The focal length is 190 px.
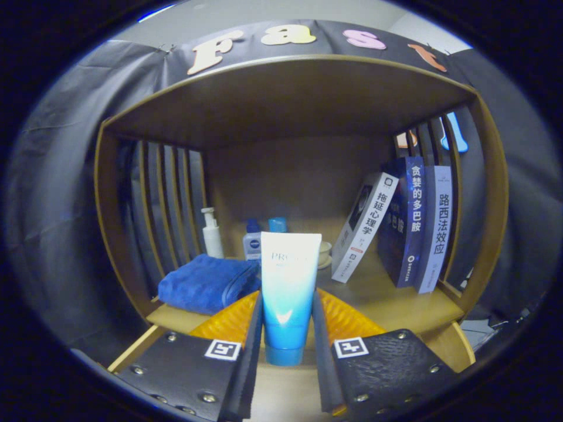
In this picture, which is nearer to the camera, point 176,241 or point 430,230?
point 430,230

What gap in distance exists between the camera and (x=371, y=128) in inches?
14.54

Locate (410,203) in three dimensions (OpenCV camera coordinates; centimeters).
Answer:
(20.3, -1.7, 25.6)

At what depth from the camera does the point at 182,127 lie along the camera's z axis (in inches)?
11.33

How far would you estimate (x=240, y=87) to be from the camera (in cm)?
19.2

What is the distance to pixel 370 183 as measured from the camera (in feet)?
1.206

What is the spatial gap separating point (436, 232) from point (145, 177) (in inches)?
19.79

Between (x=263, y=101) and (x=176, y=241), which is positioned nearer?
(x=263, y=101)

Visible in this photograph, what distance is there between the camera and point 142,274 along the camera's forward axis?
0.569m

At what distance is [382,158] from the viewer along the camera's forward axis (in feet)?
1.451

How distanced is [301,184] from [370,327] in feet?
1.435

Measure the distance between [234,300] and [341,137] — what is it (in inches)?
18.86

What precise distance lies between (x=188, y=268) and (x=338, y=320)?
0.337m

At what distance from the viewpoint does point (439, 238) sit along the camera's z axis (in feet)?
0.722

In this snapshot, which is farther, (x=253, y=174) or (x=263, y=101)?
(x=253, y=174)

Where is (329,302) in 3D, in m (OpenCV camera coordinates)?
(0.032, 0.070, 0.112)

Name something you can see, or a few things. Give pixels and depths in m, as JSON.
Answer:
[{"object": "folded blue towel", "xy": [205, 284], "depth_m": 0.276}, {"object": "countertop", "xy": [379, 299], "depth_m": 0.269}, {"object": "upright blue-white tube", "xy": [288, 281], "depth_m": 0.114}]

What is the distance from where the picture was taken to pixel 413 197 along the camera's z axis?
25.2 cm
